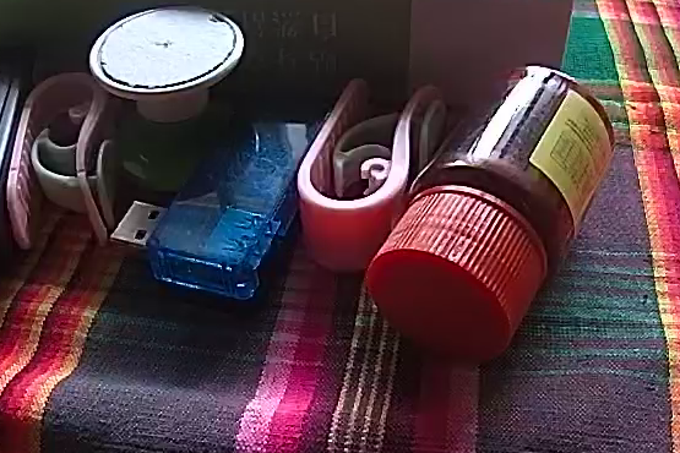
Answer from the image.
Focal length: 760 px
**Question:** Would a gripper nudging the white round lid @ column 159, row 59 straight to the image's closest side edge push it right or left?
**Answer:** left

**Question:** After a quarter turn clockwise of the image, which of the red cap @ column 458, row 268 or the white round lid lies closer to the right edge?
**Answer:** the white round lid

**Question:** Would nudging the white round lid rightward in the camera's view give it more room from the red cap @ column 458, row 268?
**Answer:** no

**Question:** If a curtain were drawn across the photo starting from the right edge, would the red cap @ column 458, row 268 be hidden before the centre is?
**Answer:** yes

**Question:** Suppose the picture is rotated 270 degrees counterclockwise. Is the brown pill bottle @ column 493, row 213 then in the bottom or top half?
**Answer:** bottom

